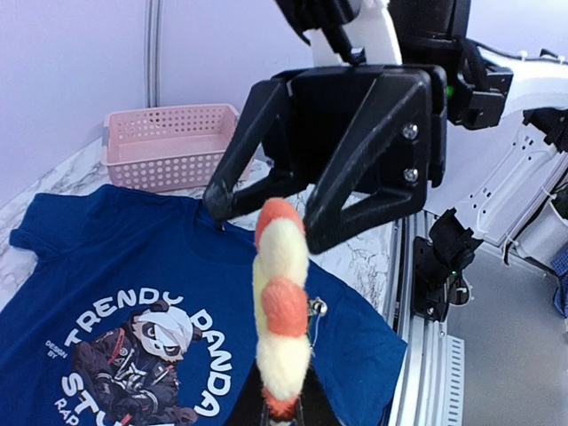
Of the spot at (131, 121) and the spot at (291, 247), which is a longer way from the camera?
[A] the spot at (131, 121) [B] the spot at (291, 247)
[A] the spot at (131, 121)

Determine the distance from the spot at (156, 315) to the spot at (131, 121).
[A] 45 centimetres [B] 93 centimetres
[A] 45 centimetres

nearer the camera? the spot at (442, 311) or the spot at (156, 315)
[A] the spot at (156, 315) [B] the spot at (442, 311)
[A] the spot at (156, 315)

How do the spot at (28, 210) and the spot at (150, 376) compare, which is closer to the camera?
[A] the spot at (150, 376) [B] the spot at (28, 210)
[A] the spot at (150, 376)

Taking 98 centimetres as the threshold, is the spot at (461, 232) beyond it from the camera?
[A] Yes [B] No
[B] No

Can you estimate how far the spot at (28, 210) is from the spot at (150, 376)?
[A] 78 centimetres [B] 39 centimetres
[B] 39 centimetres

